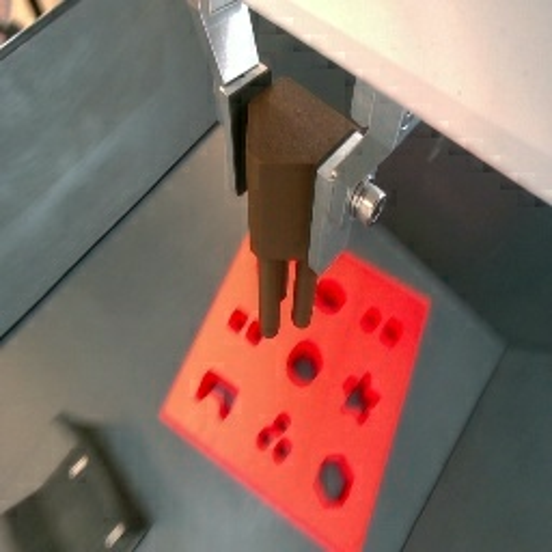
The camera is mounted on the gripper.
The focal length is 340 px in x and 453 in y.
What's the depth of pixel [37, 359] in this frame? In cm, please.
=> Maybe 45.0 cm.
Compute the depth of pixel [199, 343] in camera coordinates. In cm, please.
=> Around 39.5 cm.
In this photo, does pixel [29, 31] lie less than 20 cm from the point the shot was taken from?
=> No
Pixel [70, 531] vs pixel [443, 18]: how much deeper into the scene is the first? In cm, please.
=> Pixel [70, 531] is farther by 31.6 cm.
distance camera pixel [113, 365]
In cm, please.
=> 44.3 cm from the camera.
